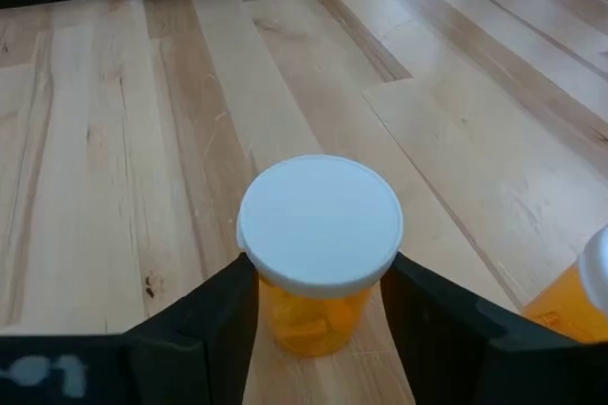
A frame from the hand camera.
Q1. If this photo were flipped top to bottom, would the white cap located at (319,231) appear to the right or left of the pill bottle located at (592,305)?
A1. left

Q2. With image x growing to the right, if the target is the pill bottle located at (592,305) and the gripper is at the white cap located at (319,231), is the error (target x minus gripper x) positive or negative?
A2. positive

